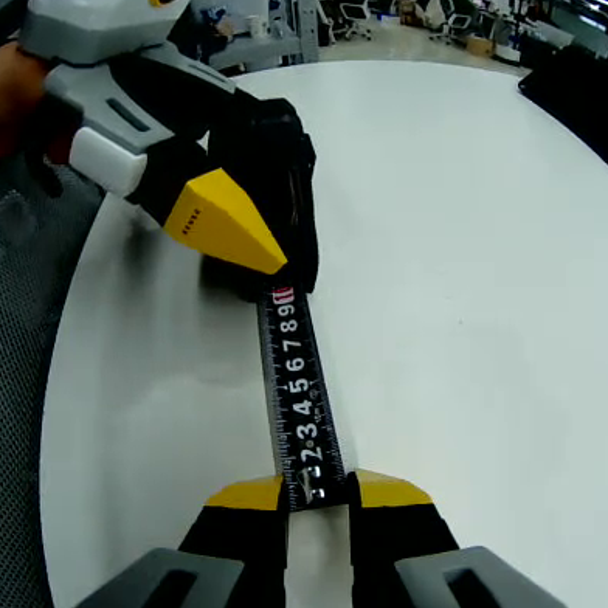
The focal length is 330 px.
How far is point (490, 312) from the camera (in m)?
0.158
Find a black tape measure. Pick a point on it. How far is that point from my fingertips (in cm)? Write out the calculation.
Where the fingertips would meet: pixel (319, 470), depth: about 12.5 cm
Black tape measure: pixel (307, 452), depth: about 11.9 cm
Forward = object depth - fingertip depth = 11.9 - 12.5 = -0.6 cm
Right of the fingertips: about -0.5 cm
Down from the fingertips: about -1.1 cm
Total distance = sqrt(forward^2 + right^2 + down^2) = sqrt((-0.6)^2 + (-0.5)^2 + (-1.1)^2) = 1.3 cm
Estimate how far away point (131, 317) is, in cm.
17.4
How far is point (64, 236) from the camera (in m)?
0.211
